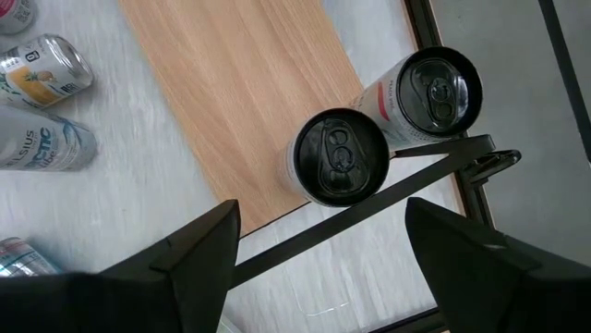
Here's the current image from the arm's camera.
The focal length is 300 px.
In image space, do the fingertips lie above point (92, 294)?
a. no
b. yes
b.
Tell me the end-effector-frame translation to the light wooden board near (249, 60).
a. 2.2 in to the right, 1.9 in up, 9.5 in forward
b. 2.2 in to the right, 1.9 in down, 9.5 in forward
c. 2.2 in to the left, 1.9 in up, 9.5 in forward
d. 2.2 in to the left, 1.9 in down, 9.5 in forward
c.
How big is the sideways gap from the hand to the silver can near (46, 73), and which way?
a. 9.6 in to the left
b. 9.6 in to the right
a.
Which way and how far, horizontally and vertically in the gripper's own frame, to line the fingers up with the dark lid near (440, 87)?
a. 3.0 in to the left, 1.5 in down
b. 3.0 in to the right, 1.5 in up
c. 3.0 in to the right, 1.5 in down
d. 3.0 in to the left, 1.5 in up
b.
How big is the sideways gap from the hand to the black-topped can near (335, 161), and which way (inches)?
0.5 in to the right
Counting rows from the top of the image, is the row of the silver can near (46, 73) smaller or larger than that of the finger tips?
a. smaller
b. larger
a.
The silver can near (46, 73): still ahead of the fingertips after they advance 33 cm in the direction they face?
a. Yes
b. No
b.
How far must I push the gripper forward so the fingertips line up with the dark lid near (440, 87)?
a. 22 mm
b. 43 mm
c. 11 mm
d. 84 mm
d.
